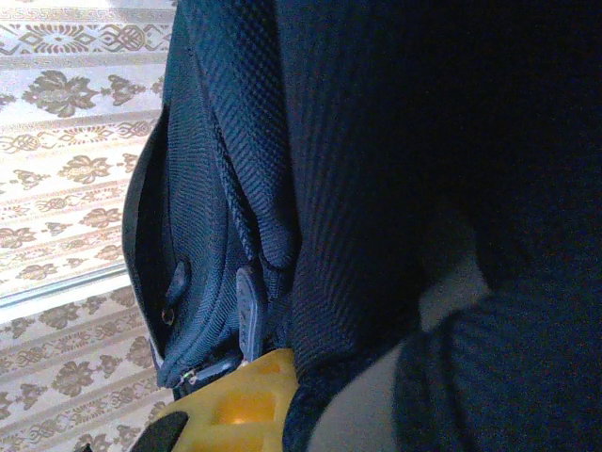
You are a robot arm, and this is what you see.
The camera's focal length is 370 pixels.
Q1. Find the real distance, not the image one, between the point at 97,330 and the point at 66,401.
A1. approximately 14.0 cm

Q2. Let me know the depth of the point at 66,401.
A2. approximately 69.9 cm

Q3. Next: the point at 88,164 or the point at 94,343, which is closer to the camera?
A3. the point at 88,164

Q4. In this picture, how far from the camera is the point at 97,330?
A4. approximately 77.4 cm

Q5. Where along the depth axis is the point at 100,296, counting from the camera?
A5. approximately 80.7 cm

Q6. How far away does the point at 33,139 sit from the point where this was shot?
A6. approximately 45.2 cm

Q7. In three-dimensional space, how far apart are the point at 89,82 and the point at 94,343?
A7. approximately 56.6 cm

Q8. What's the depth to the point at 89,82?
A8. approximately 42.0 cm

